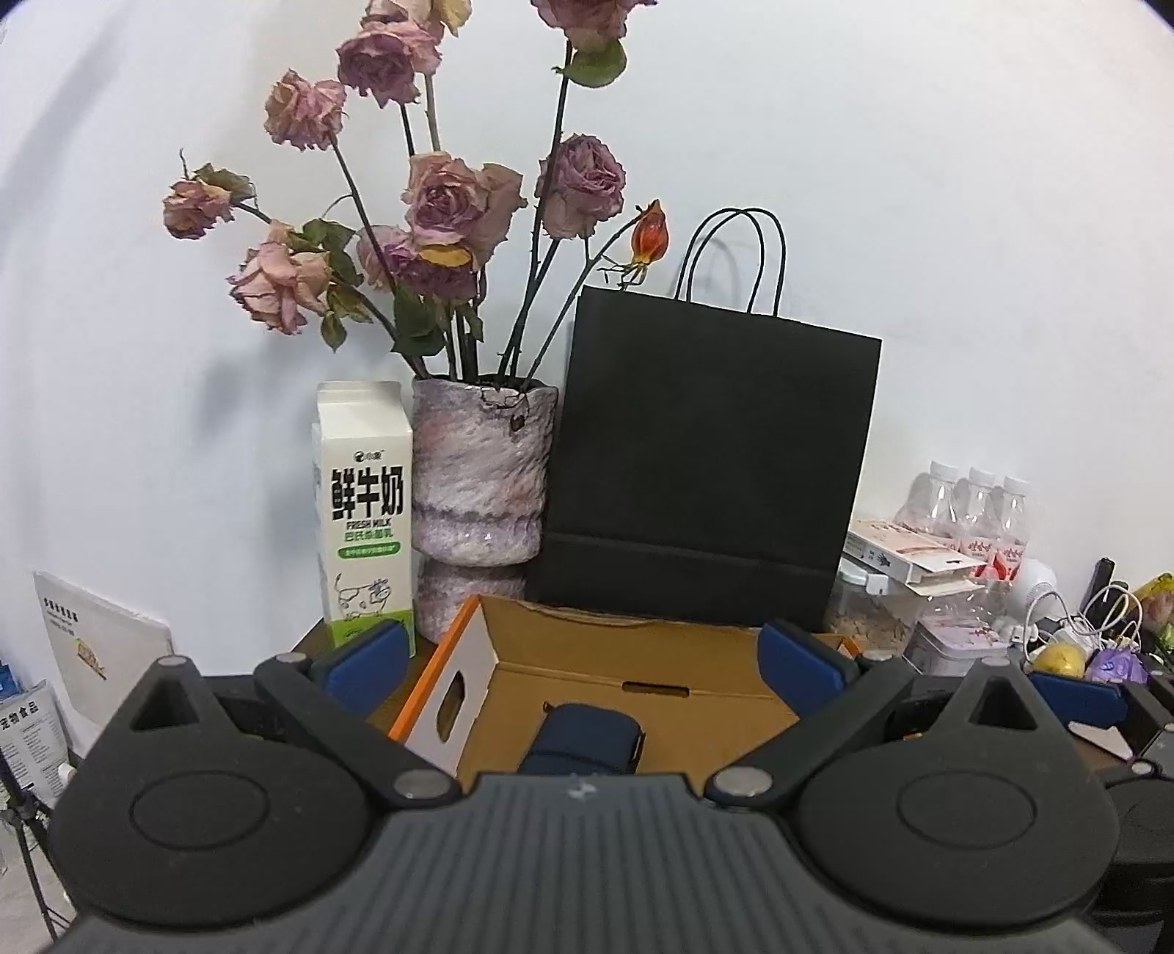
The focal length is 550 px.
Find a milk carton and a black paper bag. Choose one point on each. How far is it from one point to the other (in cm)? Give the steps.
Milk carton: at (360, 428), depth ≈ 38.2 cm
Black paper bag: at (706, 455), depth ≈ 42.4 cm
Gap in the image plane ≈ 26.3 cm
Depth gap = 42.4 − 38.2 = 4.2 cm
Straight-line distance = √(gap in the image plane² + depth gap²) = √(26.3² + 4.2²) = 26.6 cm
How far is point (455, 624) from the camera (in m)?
0.379
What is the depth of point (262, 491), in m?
0.561
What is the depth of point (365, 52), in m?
0.215
